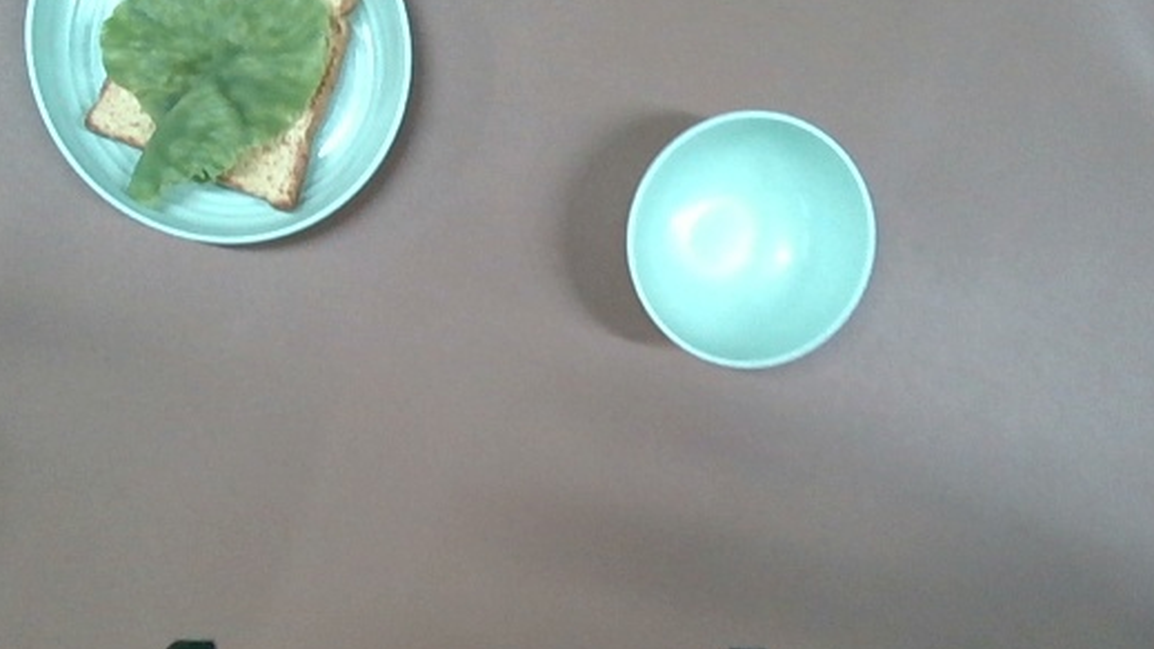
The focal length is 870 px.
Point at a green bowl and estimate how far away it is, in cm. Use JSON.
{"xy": [750, 216], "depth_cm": 50.0}
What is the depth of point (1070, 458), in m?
0.552
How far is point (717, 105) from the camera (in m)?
0.504
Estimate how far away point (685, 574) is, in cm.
54.1
